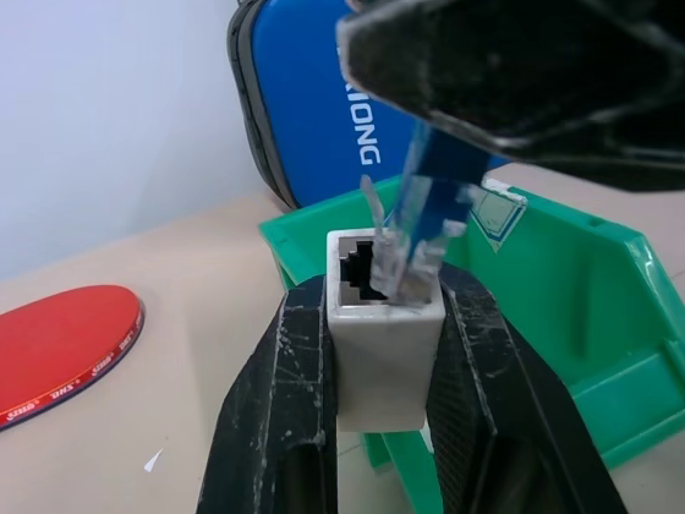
Give the depth of the white coupler relative to the camera. Tell me briefly. Answer 'can't see it' if you can't see it.
=> It's 2.9 inches away.
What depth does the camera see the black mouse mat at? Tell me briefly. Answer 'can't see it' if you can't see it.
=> can't see it
